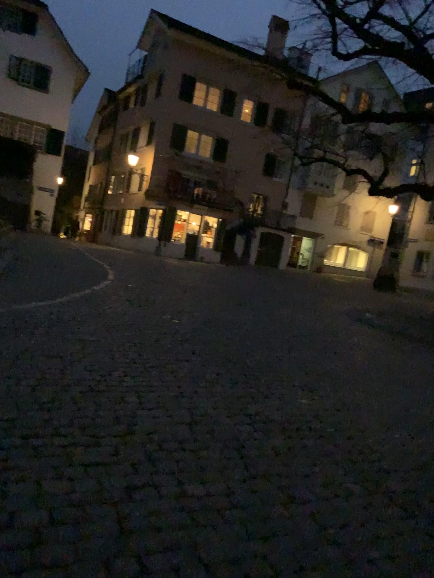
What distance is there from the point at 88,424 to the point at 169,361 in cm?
191

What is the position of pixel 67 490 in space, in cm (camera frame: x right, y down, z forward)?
(-70, 98, 225)

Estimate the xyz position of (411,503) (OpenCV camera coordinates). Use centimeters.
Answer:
(112, 127, 274)

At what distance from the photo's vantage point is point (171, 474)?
8.49 ft

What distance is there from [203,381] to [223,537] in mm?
2312

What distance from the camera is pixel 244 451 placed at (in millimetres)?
3051

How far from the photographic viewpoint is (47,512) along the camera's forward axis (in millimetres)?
2055

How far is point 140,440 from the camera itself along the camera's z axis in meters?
2.93

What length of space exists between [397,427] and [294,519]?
2.12 m

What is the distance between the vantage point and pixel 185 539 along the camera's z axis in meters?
2.05

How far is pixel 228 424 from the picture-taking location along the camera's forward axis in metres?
3.47

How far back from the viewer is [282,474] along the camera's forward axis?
2840 millimetres

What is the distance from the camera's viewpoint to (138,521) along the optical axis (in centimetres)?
213

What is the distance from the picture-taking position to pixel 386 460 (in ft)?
10.9

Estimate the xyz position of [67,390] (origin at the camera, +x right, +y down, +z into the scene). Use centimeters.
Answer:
(-110, 80, 354)
